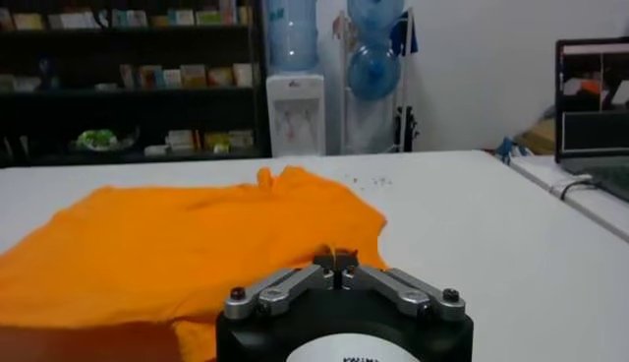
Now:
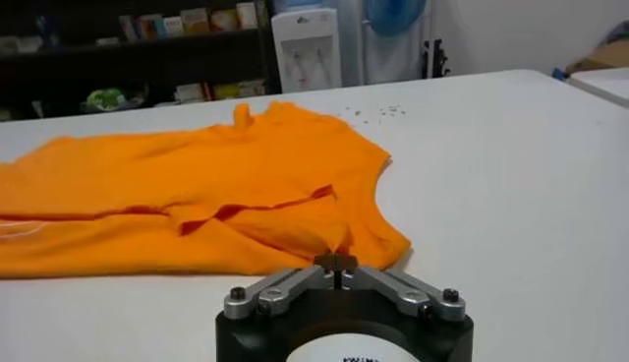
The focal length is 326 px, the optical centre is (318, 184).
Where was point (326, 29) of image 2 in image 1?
[314, 93]
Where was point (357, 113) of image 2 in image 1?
[355, 180]
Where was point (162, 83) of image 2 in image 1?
[154, 127]
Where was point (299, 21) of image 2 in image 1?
[290, 84]
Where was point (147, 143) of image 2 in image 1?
[185, 197]
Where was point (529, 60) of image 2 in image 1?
[485, 128]
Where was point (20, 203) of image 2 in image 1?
[93, 245]
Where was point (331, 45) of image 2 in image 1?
[318, 107]
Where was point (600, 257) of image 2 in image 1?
[523, 293]
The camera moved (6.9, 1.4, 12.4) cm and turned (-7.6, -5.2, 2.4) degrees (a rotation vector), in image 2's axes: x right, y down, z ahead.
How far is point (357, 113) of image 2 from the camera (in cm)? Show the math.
In image 1: (355, 180)
Lens distortion: small
Without the rotation = (355, 180) rotated by (7.6, 5.2, -2.4) degrees = (385, 134)
Disparity in x = 385 - 357 = 28 px
Pixels from centre = 385 - 318 = 67 px
Depth = (focal length * move right - pixels from centre * move ahead) / disparity = (326 * 6.9 - 67 * 12.4) / 28 = (2249.4 - 830.8) / 28 = 1418.6 / 28 = 50.7 cm
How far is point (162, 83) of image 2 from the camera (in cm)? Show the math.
In image 1: (154, 127)
Lens distortion: small
Without the rotation = (154, 127) rotated by (7.6, 5.2, -2.4) degrees = (182, 91)
Disparity in x = 182 - 162 = 20 px
Pixels from centre = 182 - 318 = -136 px
Depth = (focal length * move right - pixels from centre * move ahead) / disparity = (326 * 6.9 - (-136) * 12.4) / 20 = (2249.4 - (-1686.4)) / 20 = 3935.8 / 20 = 196.8 cm
